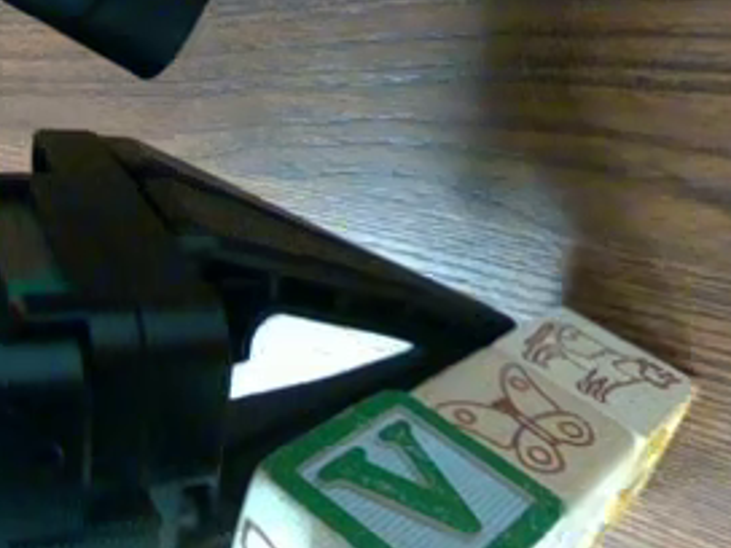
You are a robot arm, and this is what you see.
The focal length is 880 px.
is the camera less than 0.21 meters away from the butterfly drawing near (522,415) yes
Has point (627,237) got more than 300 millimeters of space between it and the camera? no
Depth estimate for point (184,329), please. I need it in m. The depth of point (184,329) is 0.087 meters.
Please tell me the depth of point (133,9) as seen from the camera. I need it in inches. Point (133,9) lies at roughly 3.5 inches from the camera.
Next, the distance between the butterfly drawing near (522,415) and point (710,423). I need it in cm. A string stretched from the butterfly drawing near (522,415) to point (710,423) would measure 4.9 centimeters.
